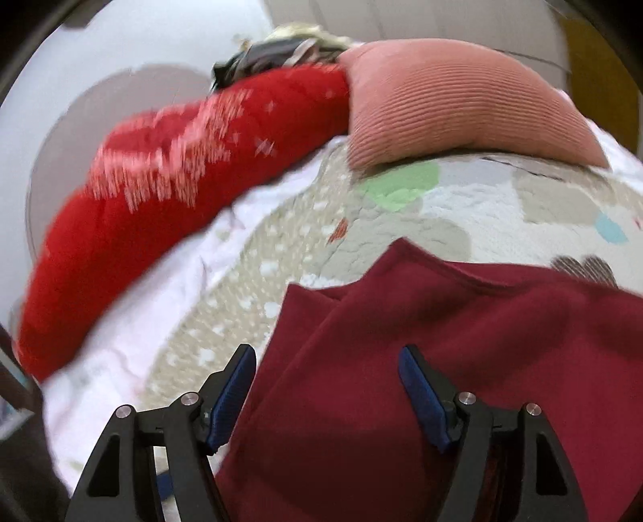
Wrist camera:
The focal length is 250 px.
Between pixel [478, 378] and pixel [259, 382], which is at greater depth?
Pixel [259, 382].
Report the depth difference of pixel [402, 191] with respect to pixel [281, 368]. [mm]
99 mm.
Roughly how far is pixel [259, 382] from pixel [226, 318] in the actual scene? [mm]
83 mm.
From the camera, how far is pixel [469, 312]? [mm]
115 mm.
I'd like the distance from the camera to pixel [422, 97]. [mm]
193 mm.
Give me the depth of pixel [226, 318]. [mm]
194 mm.
